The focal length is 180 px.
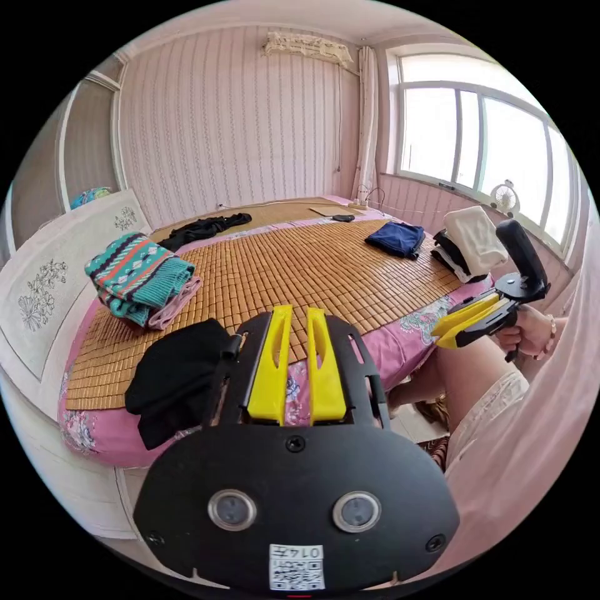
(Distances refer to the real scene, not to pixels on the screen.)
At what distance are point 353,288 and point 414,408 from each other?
2.829 ft

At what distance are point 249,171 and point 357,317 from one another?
2.295 m

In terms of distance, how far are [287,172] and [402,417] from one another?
9.292ft

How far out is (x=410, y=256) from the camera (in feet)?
2.877

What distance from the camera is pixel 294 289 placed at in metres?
0.675

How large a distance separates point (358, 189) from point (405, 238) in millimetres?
1854

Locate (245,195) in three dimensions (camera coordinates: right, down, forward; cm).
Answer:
(-75.0, -144.0, 197.2)

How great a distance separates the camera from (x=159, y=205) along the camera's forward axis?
5.006ft

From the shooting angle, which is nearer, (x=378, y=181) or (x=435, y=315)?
(x=435, y=315)

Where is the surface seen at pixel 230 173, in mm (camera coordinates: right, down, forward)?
(-896, -1642, 1706)

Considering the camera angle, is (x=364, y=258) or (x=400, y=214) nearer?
(x=364, y=258)

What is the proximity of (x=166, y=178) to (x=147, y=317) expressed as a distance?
83.32 inches

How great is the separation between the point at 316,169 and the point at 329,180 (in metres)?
0.278

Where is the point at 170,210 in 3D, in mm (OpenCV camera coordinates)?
(-1656, -1196, 1633)

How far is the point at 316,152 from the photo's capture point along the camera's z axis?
189.8 cm

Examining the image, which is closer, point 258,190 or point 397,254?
point 397,254

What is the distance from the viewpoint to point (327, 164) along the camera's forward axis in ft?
6.782

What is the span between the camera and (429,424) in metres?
0.746

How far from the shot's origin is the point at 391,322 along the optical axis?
0.540m

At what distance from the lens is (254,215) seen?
1.581 metres

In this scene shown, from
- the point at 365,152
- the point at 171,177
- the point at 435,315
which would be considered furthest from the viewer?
the point at 365,152

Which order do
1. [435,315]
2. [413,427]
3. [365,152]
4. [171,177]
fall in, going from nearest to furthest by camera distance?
[435,315] → [413,427] → [171,177] → [365,152]

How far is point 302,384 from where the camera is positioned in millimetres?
394
